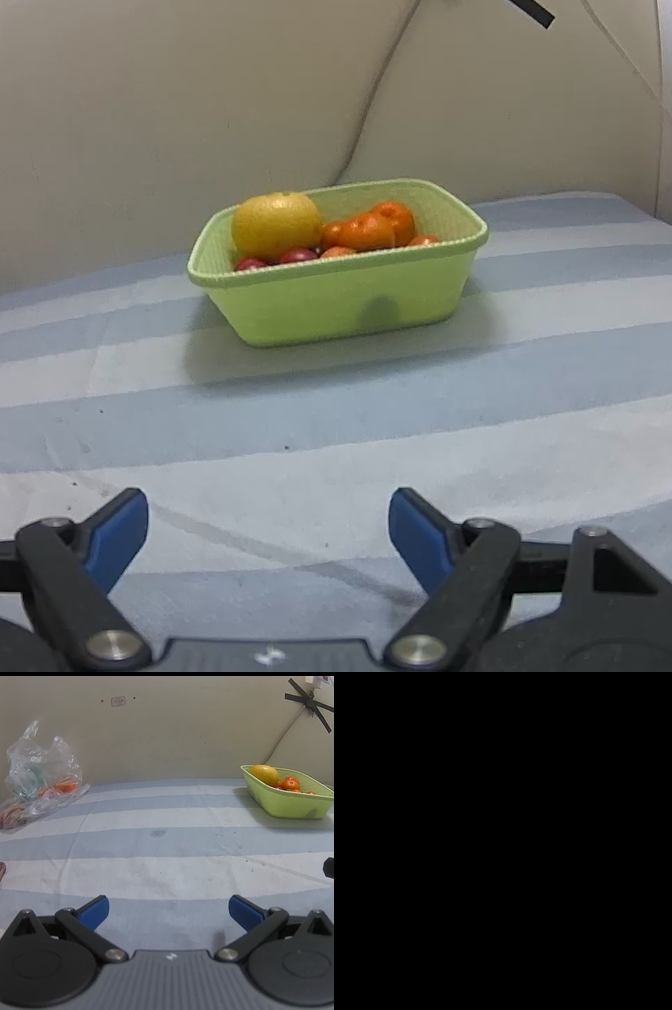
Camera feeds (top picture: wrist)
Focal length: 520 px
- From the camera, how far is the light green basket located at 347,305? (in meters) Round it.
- Approximately 0.28 meters.
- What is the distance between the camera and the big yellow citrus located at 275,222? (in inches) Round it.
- Roughly 14 inches.
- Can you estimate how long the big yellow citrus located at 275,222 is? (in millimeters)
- Somewhere around 66 millimeters.
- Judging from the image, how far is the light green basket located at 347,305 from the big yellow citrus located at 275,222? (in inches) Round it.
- Just about 4 inches.
